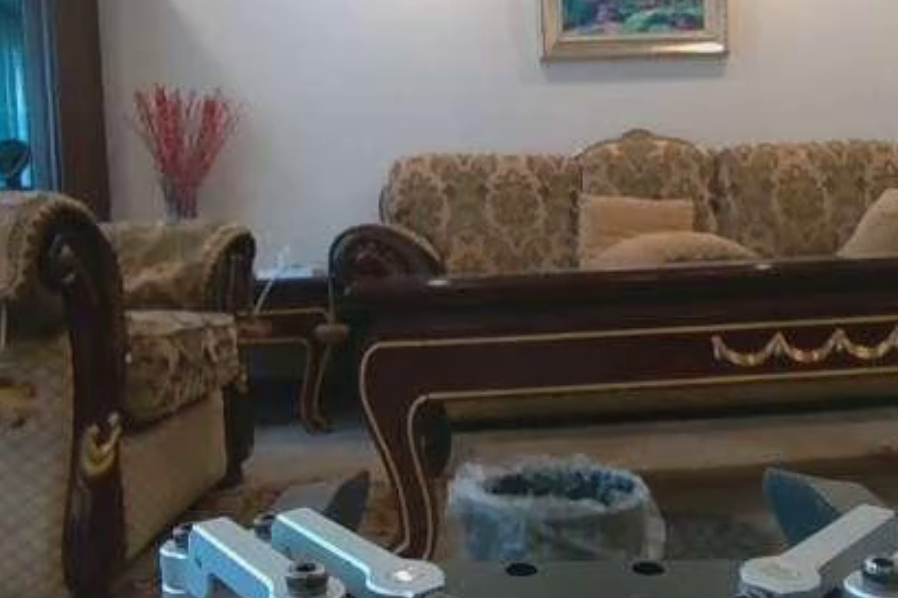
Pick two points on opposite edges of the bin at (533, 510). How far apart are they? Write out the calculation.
True size ≈ 24.1 cm
Edge pixels: (450, 515), (655, 505)
Apparent size = √((655 − 450)² + (515 − 505)²) = 205 px
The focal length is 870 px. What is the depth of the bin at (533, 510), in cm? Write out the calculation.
Distance = focal length × true size ÷ apparent size = 870 × 24.1 ÷ 205 = 102.3 cm
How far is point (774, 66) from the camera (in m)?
3.76
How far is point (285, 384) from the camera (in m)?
3.43
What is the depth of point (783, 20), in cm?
375.4
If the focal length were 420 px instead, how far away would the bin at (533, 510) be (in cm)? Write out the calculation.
Distance = focal length × true size ÷ apparent size = 420 × 24.1 ÷ 205 = 49.4 cm
